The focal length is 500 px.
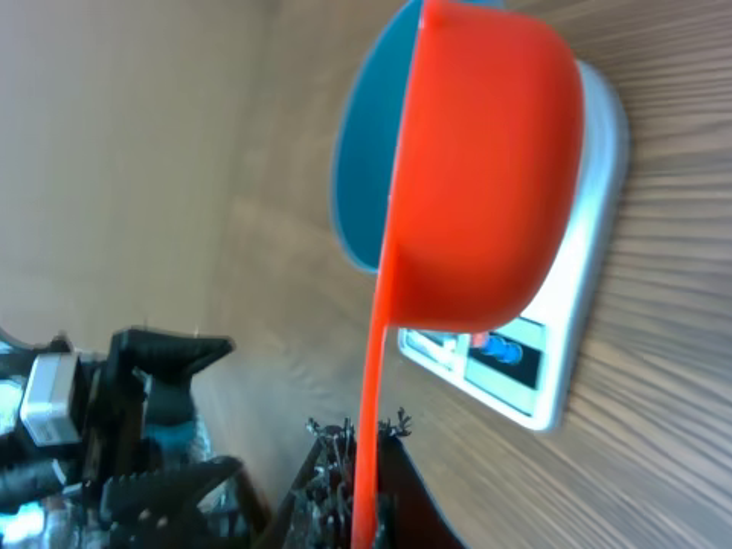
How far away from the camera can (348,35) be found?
64.0 centimetres

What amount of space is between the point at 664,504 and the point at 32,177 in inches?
39.75

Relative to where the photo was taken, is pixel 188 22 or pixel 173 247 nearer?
pixel 188 22

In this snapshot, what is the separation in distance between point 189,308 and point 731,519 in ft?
3.302

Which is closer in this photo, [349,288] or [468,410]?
[468,410]

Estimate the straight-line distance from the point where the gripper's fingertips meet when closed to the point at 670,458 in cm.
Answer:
20.2

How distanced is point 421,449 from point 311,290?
27.2 centimetres

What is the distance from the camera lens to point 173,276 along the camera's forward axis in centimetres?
102.7

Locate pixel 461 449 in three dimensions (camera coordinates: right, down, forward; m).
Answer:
(0.067, 0.123, 0.347)

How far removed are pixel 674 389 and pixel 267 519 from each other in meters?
0.519

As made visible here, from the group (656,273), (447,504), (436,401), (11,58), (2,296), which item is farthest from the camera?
(2,296)

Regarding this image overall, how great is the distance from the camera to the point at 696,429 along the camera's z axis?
222mm

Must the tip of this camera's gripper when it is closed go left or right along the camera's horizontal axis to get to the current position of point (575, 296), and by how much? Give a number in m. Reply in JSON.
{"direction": "right", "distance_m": 0.112}

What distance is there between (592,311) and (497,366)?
0.066 metres

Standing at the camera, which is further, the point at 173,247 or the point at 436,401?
the point at 173,247

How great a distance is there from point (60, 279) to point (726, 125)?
1.032 meters

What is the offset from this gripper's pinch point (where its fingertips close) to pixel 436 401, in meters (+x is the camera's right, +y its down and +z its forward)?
(0.053, 0.062, 0.281)

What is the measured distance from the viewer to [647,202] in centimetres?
25.9

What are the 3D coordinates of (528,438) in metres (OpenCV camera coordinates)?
(0.099, 0.100, 0.300)

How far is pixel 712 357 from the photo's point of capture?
0.221m

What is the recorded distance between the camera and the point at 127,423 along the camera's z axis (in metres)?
0.353

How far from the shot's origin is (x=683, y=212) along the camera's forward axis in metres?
0.242

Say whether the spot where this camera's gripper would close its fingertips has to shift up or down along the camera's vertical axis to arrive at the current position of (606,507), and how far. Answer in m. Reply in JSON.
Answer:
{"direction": "down", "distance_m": 0.085}

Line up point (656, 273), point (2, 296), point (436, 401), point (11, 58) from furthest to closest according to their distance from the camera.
point (2, 296) > point (11, 58) > point (436, 401) > point (656, 273)

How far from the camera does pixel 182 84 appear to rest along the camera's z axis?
0.935 m

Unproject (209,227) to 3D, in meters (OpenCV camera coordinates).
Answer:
(-0.325, -0.097, 1.033)

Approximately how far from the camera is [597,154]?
26.1 cm
